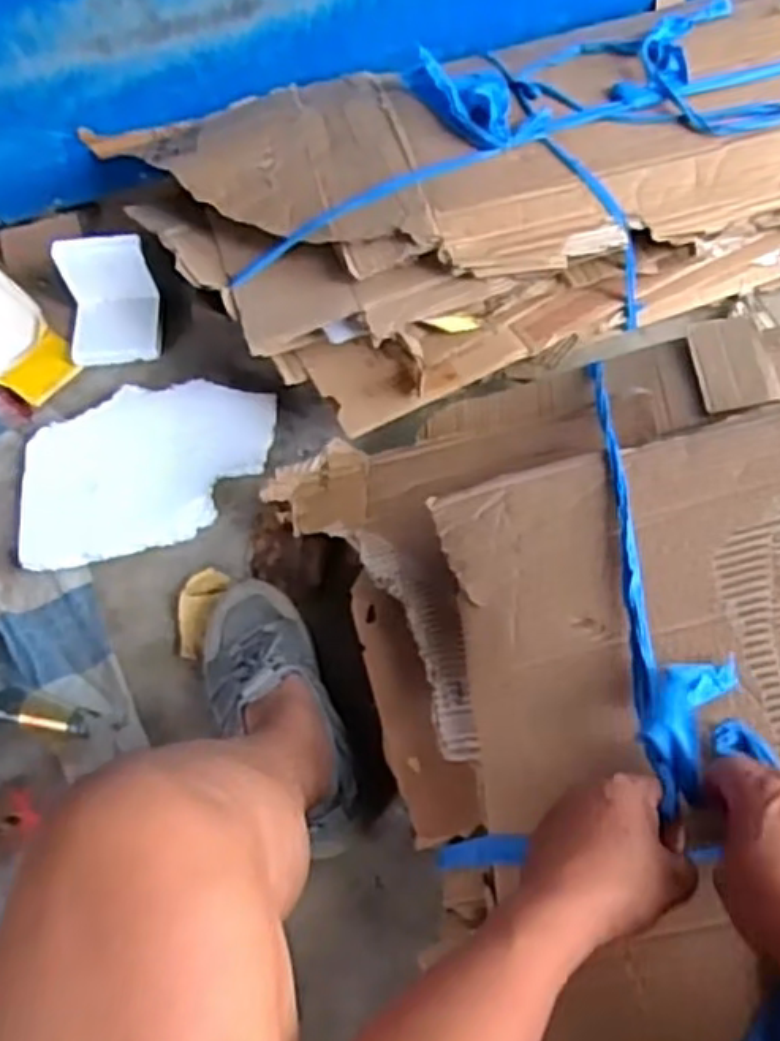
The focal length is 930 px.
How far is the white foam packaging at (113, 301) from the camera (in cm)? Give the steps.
Endpoints: (106, 235), (106, 366)
Actual size ≈ 15.4 cm
Apparent size = 366 - 235 = 131 px
Distance = focal length · actual size / apparent size = 930 · 15.4 / 131 = 109.3 cm
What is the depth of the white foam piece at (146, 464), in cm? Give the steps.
Endpoints: (20, 495), (274, 437)
Actual size ≈ 28.6 cm
Apparent size = √((274 - 20)² + (495 - 437)²) = 261 px
Distance = focal length · actual size / apparent size = 930 · 28.6 / 261 = 101.9 cm
